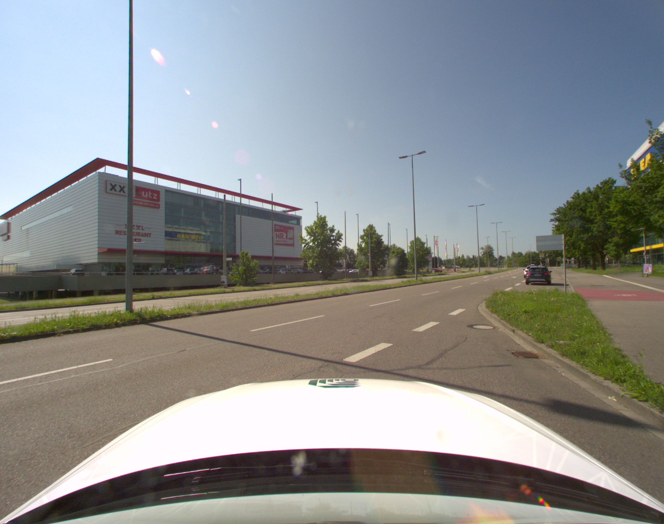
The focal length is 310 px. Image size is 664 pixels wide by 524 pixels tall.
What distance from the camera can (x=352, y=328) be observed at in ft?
25.9

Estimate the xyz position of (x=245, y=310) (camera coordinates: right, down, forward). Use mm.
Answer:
(-3350, 1847, 11819)

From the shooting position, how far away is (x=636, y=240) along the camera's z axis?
57.2 meters

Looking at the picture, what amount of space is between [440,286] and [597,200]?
44286mm

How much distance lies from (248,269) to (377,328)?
3005 cm

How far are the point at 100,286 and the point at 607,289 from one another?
38625 millimetres

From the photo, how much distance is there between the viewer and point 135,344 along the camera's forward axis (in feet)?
21.4

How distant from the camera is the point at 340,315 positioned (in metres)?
10.3

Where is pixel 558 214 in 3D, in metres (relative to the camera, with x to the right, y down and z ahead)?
(41.32, -8.59, 56.33)

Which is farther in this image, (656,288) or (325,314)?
(656,288)

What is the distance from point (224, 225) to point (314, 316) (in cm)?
2490

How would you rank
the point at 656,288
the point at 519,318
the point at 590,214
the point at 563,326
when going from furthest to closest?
the point at 590,214, the point at 656,288, the point at 519,318, the point at 563,326

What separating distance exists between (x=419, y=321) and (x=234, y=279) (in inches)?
1169

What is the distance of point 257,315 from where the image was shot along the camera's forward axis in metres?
10.6

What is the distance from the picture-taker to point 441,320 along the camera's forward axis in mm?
9032

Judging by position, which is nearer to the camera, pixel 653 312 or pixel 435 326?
pixel 435 326

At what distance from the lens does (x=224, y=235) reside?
32.0m

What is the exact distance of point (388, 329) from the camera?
777 cm

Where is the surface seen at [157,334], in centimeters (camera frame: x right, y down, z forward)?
(-432, 176, 755)

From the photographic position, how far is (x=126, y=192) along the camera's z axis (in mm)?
9696

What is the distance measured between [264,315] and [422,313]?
5.35 meters

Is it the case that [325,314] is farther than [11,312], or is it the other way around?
[11,312]

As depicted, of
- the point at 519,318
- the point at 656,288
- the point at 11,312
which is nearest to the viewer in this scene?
the point at 519,318
